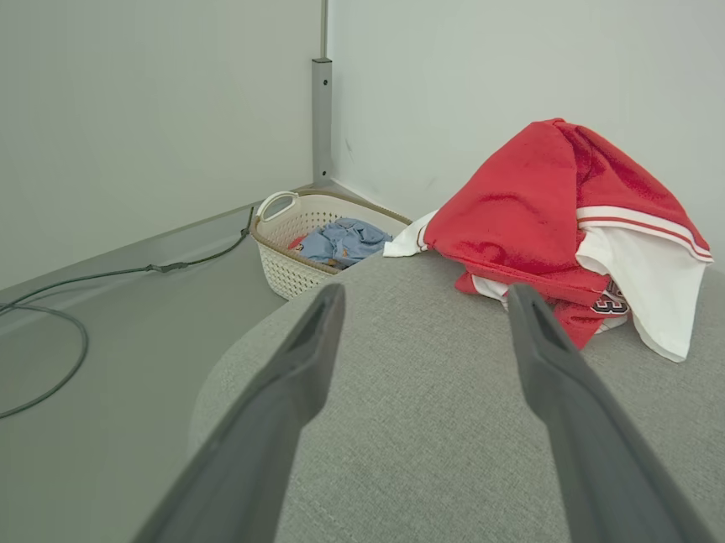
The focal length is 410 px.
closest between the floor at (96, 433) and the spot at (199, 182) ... the floor at (96, 433)
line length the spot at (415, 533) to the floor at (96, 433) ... 505 mm
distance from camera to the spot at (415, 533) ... 215 mm
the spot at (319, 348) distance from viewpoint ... 87 mm
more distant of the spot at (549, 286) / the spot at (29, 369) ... the spot at (29, 369)
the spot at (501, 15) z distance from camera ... 619 mm
